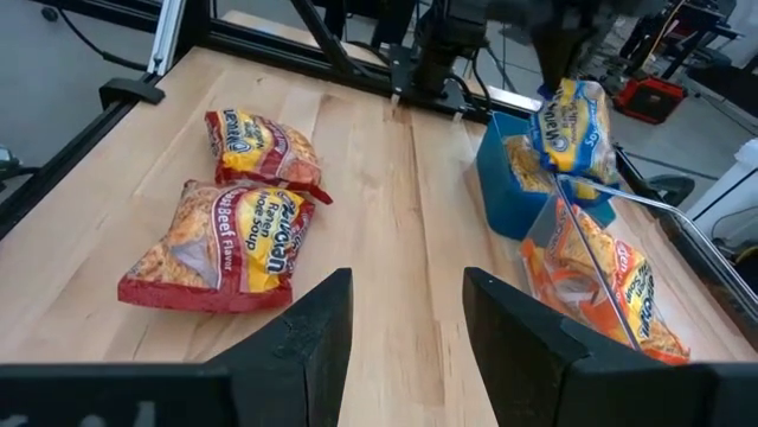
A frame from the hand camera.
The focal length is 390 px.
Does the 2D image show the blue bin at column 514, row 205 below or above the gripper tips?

above

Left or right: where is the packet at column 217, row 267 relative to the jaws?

left

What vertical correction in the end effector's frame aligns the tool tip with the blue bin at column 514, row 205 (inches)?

down by 3 inches

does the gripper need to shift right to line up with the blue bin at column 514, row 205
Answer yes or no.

yes

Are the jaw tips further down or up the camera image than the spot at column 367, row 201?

down

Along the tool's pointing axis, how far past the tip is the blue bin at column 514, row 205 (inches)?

12 inches

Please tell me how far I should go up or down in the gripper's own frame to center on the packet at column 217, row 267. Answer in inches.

down by 3 inches

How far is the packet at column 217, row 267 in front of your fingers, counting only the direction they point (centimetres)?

14 centimetres

